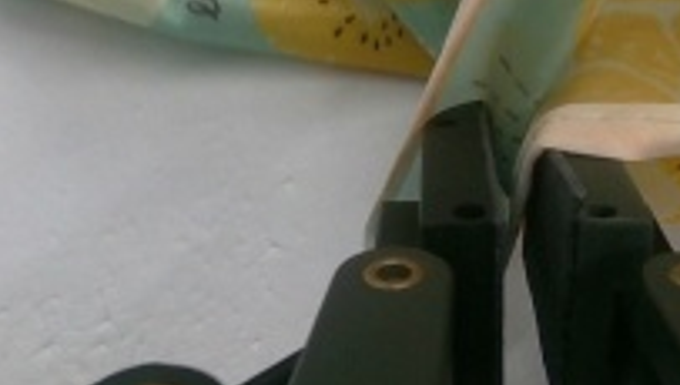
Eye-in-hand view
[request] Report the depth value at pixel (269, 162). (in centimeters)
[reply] About 13.3 cm.
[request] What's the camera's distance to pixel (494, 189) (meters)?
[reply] About 0.086 m.
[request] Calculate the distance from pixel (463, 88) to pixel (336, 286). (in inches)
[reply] About 1.7 in.
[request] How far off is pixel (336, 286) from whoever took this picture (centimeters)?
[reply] About 7.5 cm.
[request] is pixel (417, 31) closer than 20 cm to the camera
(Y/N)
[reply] Y.
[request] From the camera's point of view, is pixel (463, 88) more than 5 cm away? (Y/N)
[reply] Y.
